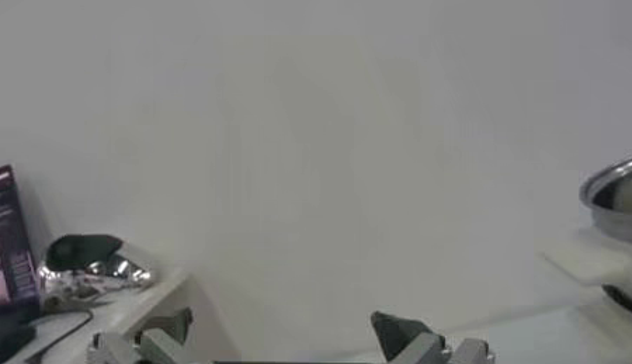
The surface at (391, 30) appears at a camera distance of 67.5 cm.
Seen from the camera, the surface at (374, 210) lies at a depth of 70.2 cm.
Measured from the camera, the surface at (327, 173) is 70.7 cm away.
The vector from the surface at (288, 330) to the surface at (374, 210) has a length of 24.1 cm.
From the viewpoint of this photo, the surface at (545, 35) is 65.0 cm away.
